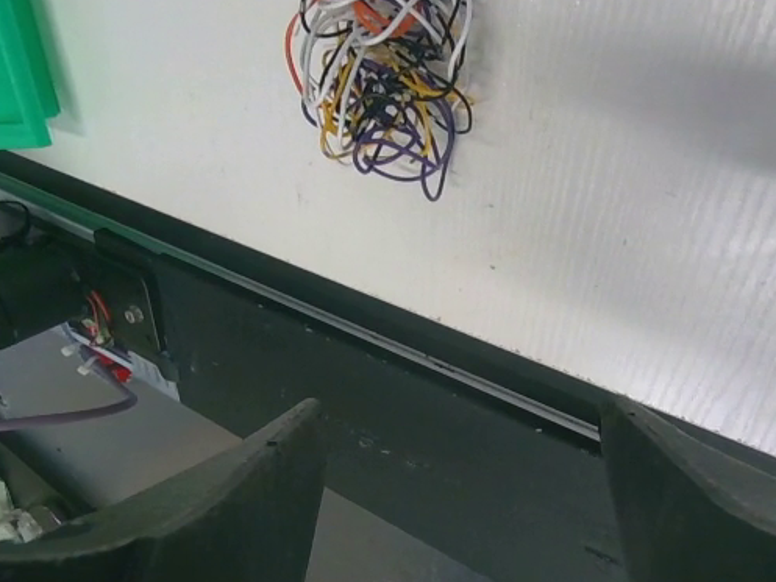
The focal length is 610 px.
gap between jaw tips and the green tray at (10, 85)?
From the fingertips, the distance to the green tray at (10, 85) comes to 37.3 cm.
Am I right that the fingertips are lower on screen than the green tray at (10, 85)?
Yes.
